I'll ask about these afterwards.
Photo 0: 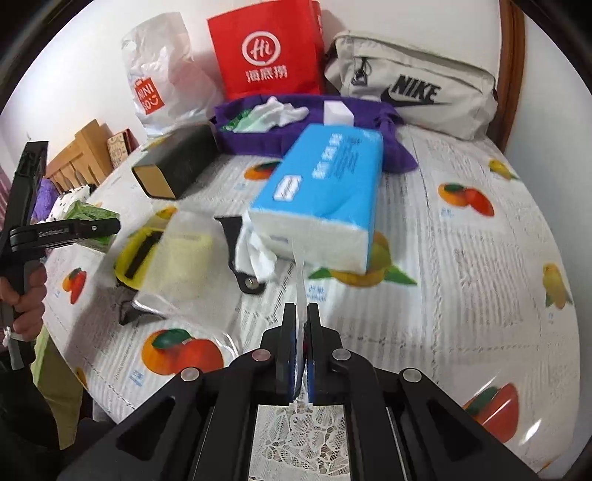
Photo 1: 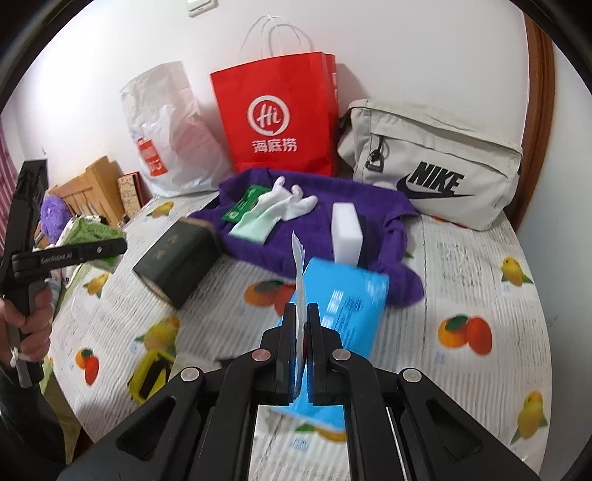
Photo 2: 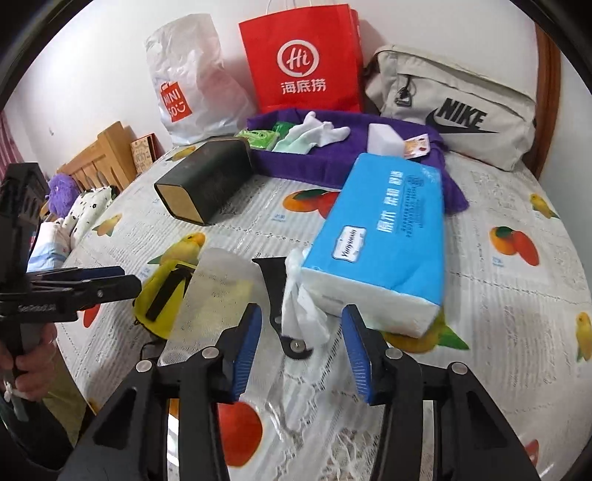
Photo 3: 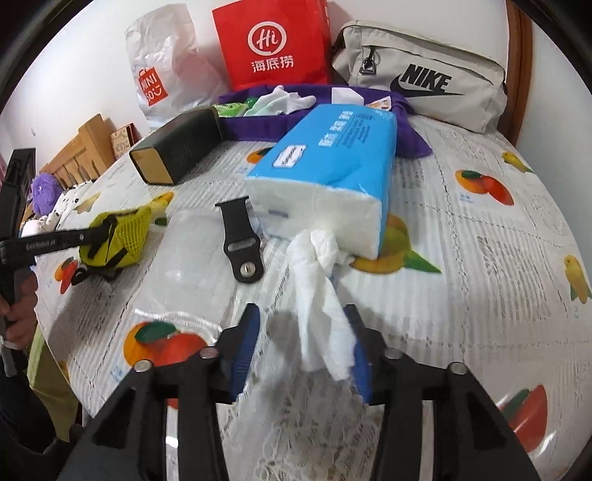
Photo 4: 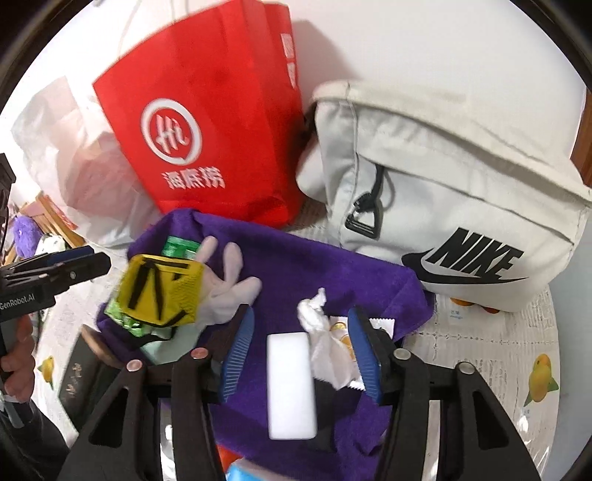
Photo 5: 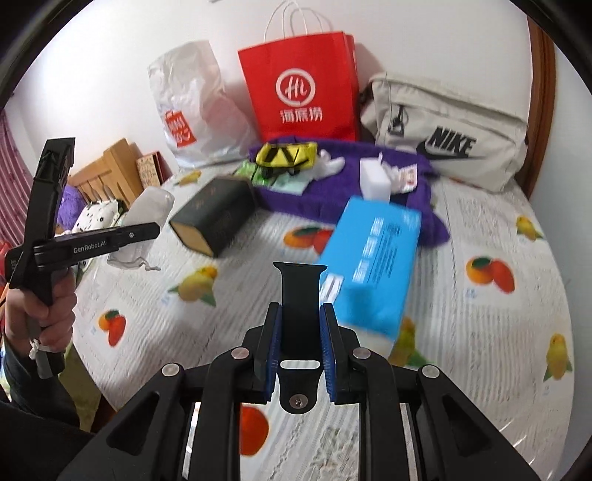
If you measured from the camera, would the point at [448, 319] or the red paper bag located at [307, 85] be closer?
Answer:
point at [448, 319]
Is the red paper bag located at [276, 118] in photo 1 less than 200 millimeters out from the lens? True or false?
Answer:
false
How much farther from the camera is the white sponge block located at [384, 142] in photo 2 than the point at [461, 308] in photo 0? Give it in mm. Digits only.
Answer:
91
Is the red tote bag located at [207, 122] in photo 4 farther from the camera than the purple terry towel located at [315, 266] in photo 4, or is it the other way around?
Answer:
purple terry towel
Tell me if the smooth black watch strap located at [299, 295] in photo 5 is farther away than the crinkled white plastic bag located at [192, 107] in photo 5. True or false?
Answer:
false
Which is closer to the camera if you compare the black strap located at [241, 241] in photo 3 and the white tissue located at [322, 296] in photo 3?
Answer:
white tissue
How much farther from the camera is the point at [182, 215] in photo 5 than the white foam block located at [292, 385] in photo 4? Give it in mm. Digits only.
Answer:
154
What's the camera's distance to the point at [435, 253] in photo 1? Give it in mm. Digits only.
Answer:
304
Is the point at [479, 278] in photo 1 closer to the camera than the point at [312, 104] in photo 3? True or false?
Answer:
true
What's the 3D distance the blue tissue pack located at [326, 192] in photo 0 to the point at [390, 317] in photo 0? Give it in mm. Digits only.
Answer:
102
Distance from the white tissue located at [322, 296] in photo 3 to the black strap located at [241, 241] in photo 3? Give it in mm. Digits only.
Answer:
82
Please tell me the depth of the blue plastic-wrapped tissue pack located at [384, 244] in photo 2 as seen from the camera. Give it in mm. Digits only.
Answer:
133
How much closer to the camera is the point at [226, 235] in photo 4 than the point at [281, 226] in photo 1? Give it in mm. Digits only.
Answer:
100
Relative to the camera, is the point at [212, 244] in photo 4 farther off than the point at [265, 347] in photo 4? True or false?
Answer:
true
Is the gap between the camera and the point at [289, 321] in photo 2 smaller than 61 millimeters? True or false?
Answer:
false
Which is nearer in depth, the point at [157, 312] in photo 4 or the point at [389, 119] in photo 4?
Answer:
point at [389, 119] in photo 4
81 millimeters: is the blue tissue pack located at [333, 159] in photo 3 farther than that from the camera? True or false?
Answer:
true
